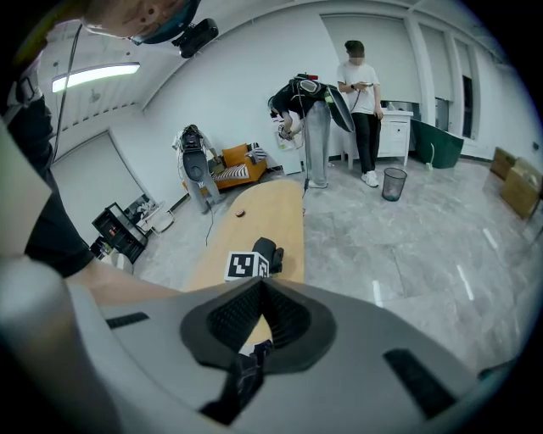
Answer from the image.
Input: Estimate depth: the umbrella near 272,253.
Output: around 0.411 m
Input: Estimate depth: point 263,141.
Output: around 2.014 m
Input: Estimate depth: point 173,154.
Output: around 2.445 m
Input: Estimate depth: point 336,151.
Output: around 1.832 m
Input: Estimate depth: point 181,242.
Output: around 1.557 m
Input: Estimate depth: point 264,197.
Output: around 0.827 m
